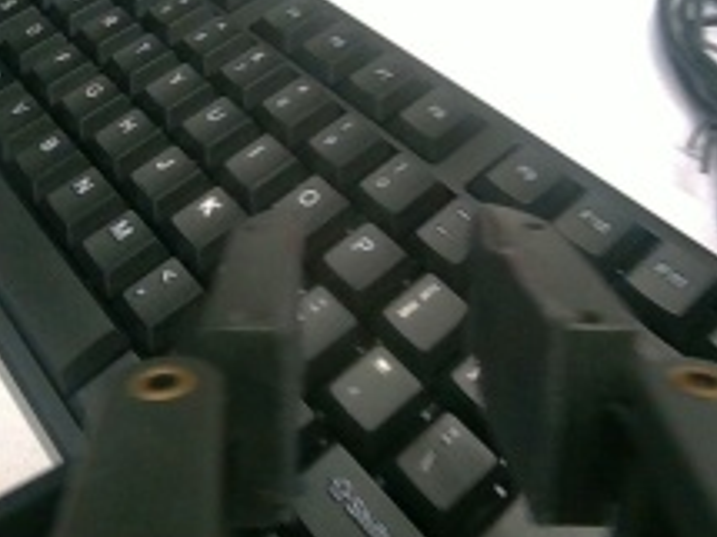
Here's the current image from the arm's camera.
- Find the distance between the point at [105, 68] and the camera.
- Roughly 20.4 centimeters.
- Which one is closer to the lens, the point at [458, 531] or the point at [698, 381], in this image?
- The point at [698, 381].
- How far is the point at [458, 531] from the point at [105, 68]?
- Roughly 15.6 centimeters.
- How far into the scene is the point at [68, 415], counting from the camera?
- Roughly 14.7 centimeters.
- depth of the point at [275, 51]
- Roughly 20.3 centimeters.
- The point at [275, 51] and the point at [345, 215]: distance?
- Roughly 6.6 centimeters.
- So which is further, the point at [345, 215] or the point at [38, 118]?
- The point at [38, 118].
